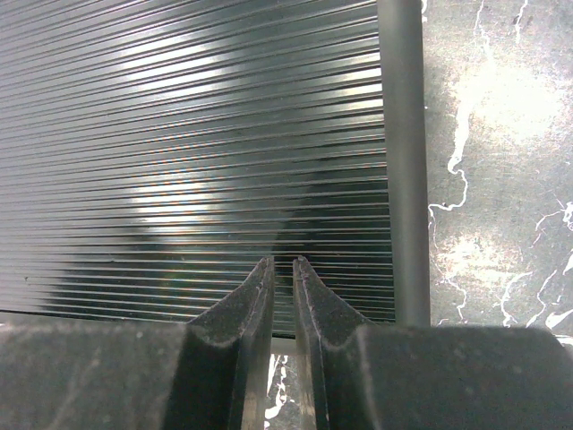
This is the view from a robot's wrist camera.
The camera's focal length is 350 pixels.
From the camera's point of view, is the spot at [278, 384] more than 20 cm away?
yes
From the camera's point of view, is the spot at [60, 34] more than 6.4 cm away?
yes
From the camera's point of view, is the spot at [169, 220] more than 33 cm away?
no
